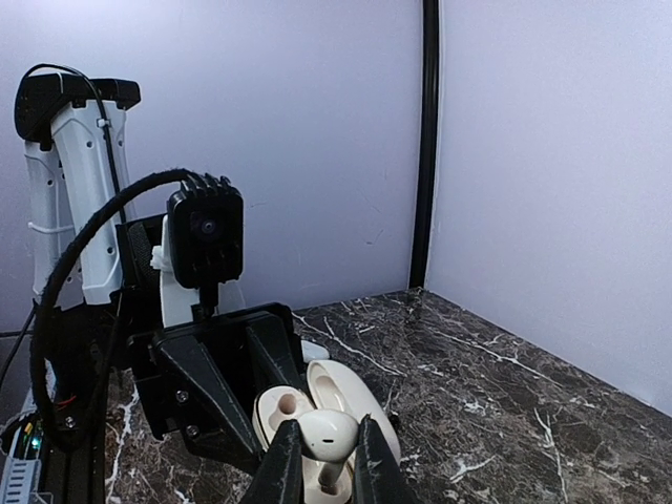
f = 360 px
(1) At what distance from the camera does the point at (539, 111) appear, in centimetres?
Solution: 56.6 cm
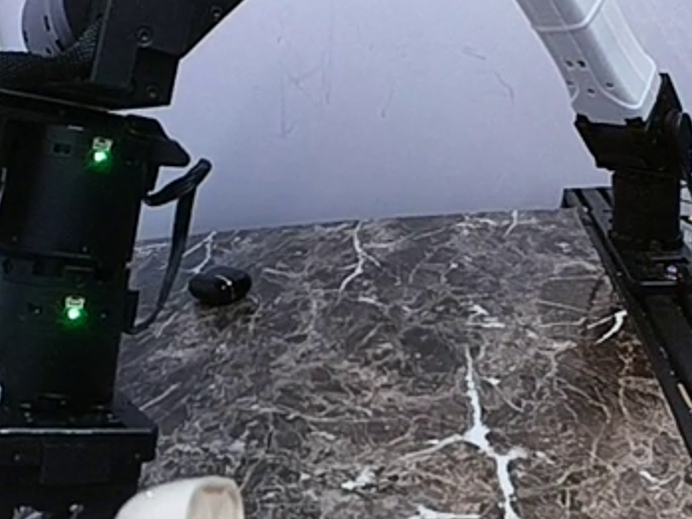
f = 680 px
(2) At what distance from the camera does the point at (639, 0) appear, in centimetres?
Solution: 69.2 cm
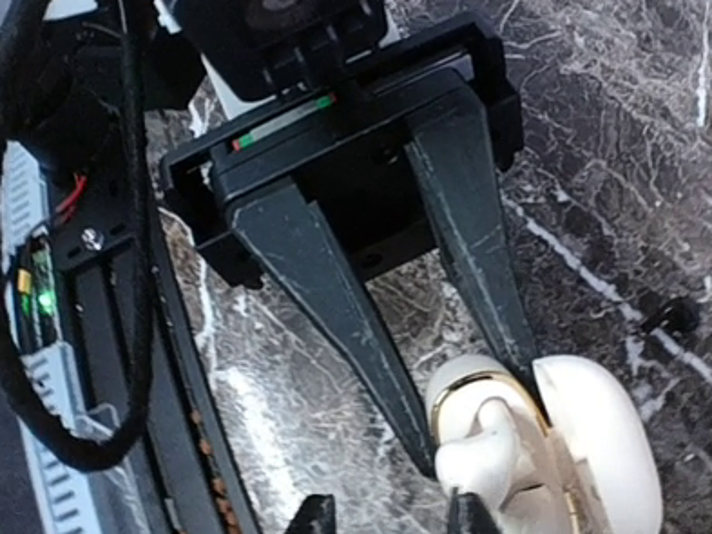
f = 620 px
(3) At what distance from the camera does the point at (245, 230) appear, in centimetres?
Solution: 14.7 cm
